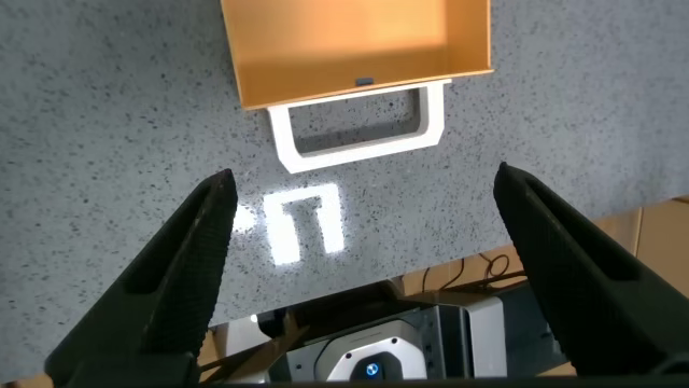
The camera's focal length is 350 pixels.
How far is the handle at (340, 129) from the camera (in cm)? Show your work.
True size ~ 14.5 cm
Endpoints: (276, 141), (443, 110)
Size in pixels = sqrt((443 - 276)**2 + (141 - 110)**2) = 170 px
Distance = focal length * true size / size in pixels = 350 * 14.5 / 170 = 29.9 cm
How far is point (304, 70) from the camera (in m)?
0.290
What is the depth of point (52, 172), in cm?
26.1
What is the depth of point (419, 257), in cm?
37.2
